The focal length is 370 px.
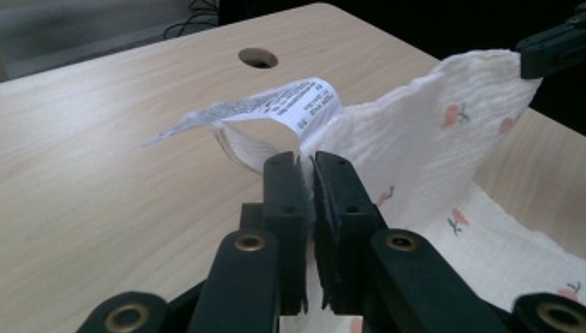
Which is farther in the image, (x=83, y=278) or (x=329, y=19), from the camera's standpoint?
(x=329, y=19)

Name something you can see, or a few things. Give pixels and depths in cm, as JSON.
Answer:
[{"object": "white fruit-print muslin cloth", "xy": [436, 148], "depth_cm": 24.7}, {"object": "care label", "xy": [283, 107], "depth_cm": 12.5}, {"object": "pale wooden bench", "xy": [52, 177], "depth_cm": 26.4}]

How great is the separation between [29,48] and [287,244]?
69.27 inches

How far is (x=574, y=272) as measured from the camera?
12.54 inches

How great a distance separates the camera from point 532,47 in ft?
0.87

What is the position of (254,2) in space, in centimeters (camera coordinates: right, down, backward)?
(-14.3, -60.3, -135.0)

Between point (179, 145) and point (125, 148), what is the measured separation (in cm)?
4.4

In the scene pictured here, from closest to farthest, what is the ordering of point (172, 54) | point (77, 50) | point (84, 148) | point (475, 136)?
point (475, 136)
point (84, 148)
point (172, 54)
point (77, 50)

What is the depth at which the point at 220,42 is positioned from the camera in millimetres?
460

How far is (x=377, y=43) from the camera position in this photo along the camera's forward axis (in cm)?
56.0

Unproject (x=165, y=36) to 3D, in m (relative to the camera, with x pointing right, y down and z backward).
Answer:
(-0.605, -0.612, -1.709)

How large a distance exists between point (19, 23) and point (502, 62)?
1.87 meters

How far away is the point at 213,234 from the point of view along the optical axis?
0.27m

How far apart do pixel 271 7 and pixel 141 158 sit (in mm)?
1176

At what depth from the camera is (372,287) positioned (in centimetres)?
7.5

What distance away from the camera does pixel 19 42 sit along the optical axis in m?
1.42

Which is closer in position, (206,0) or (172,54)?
(172,54)

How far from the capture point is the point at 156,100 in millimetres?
352
